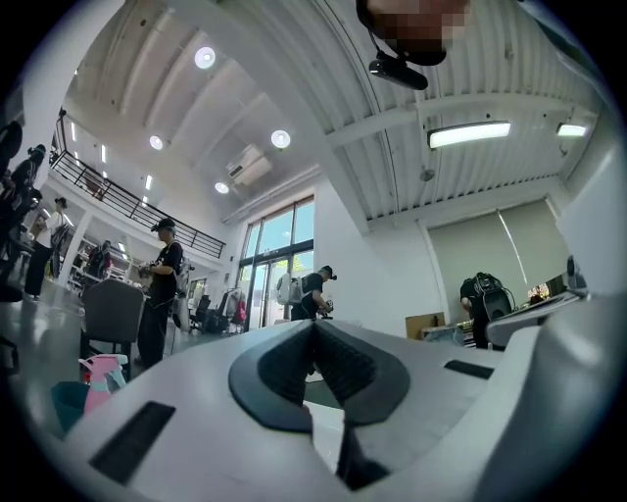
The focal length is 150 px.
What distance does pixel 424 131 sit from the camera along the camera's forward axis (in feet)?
3.948

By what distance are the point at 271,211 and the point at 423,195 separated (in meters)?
4.881

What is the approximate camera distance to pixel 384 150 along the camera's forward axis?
153.9 centimetres

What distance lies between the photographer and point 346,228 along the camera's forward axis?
3266 mm

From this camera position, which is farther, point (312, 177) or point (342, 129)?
point (312, 177)

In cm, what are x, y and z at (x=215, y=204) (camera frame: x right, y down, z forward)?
(-443.5, -201.1, 590.0)

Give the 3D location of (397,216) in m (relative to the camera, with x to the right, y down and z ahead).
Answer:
(1.690, -0.635, 2.641)

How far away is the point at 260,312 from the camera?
405.3cm

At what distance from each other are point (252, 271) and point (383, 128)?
197.64 inches

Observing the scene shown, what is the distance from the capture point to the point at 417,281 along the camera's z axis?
2133 mm

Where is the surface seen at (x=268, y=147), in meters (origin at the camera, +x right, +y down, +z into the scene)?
(-1.491, -3.507, 4.434)

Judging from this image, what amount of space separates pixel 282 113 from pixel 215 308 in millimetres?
6197

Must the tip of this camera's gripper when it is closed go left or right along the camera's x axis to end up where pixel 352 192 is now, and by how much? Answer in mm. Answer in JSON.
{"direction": "right", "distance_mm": 591}

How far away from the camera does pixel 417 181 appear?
1.935 metres

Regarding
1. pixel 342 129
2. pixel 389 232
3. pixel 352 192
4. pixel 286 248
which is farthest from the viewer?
pixel 286 248

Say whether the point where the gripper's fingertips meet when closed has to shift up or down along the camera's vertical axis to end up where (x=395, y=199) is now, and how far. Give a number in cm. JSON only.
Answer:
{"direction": "up", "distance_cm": 90.2}

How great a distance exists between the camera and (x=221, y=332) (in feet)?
12.712

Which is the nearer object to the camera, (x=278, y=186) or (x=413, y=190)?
(x=413, y=190)

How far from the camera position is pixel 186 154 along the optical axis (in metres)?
4.268

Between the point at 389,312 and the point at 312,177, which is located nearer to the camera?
the point at 389,312

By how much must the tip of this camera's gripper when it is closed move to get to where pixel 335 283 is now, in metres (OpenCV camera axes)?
(0.475, 0.674, 2.818)

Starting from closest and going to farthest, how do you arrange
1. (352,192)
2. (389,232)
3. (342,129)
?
(342,129) < (352,192) < (389,232)

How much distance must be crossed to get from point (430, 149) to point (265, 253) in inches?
193.49

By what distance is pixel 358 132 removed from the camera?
4.175 feet

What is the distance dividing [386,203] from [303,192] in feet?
9.755

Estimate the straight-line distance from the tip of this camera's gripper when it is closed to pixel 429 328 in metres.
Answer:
2.344

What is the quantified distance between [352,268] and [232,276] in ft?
14.558
